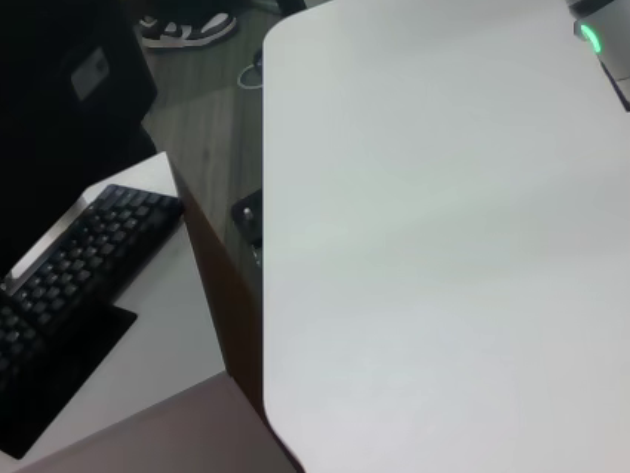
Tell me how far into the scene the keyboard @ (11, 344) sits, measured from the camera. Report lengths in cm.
Looks like 84.8 centimeters.

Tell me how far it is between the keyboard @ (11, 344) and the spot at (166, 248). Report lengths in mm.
They're about 173 millimeters apart.

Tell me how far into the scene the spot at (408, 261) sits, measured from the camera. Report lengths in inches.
Looks like 19.6 inches.

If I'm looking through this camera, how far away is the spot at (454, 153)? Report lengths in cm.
The camera is 54.4 centimeters from the spot at (454, 153).

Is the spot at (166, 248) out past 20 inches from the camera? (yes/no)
yes

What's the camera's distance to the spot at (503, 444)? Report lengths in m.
Close to 0.405 meters.

